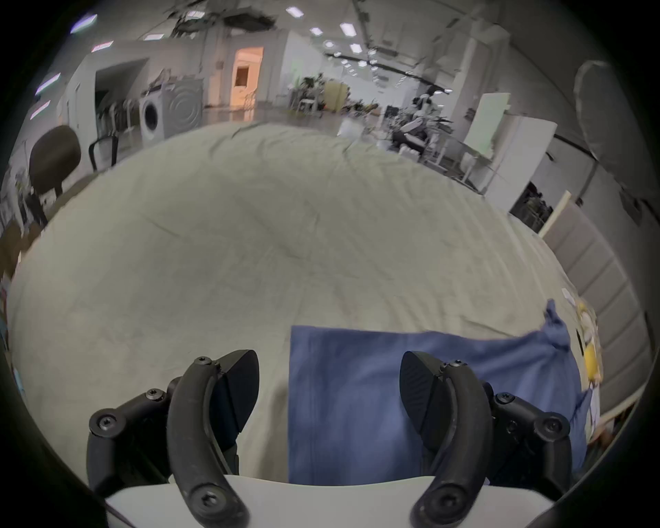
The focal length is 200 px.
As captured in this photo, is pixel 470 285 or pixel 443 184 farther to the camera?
pixel 443 184

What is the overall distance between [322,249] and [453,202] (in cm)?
45.1

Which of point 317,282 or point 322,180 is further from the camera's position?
point 322,180

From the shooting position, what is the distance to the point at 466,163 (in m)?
3.351

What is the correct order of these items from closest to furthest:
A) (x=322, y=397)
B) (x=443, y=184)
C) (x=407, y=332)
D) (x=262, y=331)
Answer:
(x=322, y=397) → (x=262, y=331) → (x=407, y=332) → (x=443, y=184)

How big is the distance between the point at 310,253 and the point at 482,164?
4410mm

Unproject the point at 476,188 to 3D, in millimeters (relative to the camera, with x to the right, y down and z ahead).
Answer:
(2787, -1461, 2890)

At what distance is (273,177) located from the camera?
30.5cm

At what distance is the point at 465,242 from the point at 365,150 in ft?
1.528

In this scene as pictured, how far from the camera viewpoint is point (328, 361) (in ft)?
0.420

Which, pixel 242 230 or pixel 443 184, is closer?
pixel 242 230

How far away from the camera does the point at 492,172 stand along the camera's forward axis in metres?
2.383

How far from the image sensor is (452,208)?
419mm

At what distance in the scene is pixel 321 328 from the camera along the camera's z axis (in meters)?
0.145

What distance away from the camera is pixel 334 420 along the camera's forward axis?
0.331ft

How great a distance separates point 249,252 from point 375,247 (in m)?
0.143

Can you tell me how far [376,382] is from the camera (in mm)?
124

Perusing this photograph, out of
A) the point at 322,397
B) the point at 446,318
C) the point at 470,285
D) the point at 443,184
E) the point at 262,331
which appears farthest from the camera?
the point at 443,184

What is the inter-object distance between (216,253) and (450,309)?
258 millimetres

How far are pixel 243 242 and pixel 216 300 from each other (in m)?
0.072

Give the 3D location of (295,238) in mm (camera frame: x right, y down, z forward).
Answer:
(-39, -29, 212)

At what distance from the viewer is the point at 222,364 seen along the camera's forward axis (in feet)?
0.245

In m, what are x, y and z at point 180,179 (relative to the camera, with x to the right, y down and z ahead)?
(-0.263, -0.150, 0.258)
